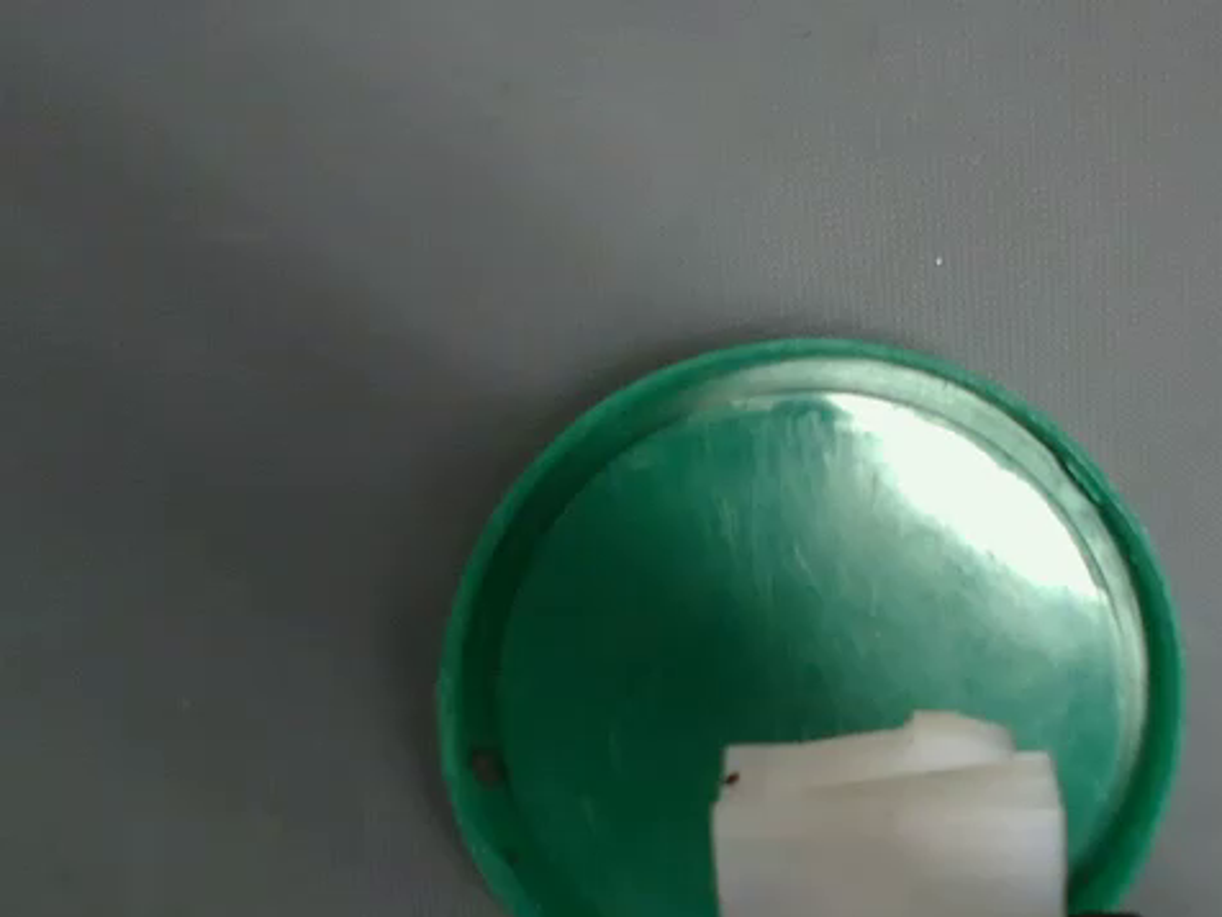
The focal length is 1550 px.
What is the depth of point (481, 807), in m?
0.188
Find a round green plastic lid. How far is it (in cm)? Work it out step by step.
Position in the image: (789, 540)
Edge pixels: (439, 717), (1161, 582)
Size in the image = sqrt((1161 - 439)**2 + (717 - 582)**2) = 735 px
True size ~ 8.8 cm
Depth = focal length * true size / size in the image = 1550 * 8.8 / 735 = 18.6 cm
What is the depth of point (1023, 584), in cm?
18.7
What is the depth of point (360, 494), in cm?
18.2
